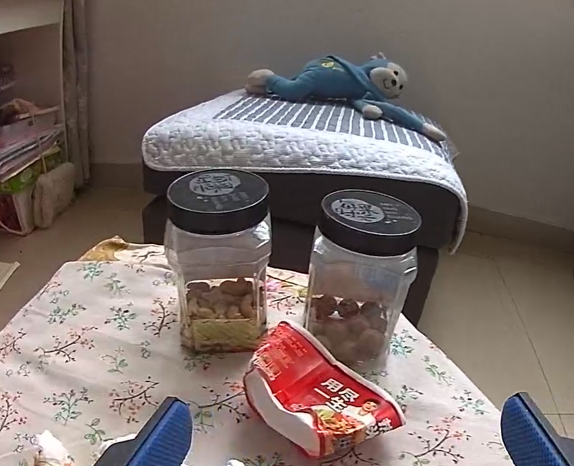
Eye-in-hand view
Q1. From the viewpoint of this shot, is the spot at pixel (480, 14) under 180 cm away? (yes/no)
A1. Yes.

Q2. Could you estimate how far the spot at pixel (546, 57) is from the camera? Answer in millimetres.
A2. Around 949 mm.

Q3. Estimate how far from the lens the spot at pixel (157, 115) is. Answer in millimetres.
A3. I'd estimate 1249 mm.

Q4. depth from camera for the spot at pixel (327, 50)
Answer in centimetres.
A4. Roughly 108.1 cm from the viewpoint.

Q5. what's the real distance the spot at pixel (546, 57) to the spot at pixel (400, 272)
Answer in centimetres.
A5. Around 109.1 cm, point to point.

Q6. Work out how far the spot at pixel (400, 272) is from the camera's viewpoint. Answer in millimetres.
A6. It's roughly 333 mm from the lens.

